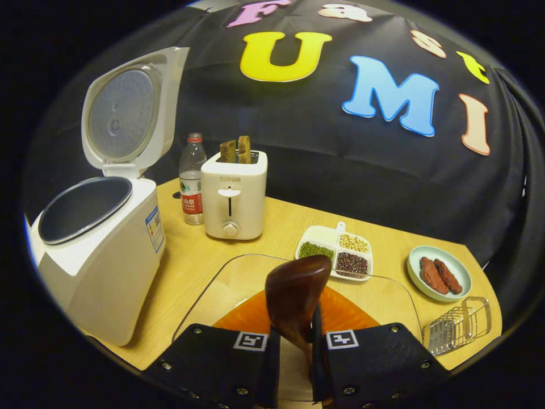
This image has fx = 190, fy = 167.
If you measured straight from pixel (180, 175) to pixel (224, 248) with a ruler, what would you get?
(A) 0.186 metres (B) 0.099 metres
(A) 0.186 metres
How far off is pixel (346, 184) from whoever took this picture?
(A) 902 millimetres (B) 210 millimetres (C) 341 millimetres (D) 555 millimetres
(D) 555 millimetres
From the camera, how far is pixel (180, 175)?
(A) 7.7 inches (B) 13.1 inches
(B) 13.1 inches
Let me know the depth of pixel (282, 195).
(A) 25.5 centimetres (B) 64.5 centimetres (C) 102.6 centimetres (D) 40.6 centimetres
(B) 64.5 centimetres
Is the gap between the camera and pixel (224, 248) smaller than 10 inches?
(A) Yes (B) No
(B) No
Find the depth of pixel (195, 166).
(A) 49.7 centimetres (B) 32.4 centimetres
(B) 32.4 centimetres
